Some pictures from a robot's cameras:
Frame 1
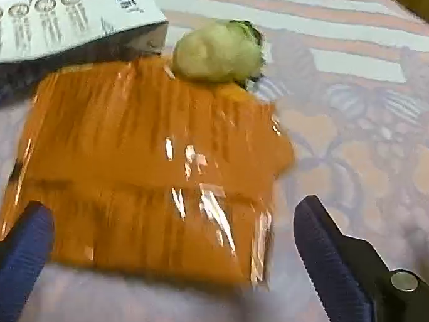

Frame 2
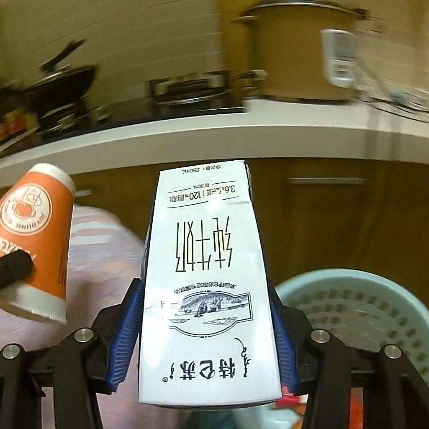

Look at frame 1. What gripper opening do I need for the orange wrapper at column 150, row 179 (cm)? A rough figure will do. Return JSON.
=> {"answer_cm": 8}
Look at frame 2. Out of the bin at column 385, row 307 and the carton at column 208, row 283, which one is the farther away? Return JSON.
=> {"answer": "bin"}
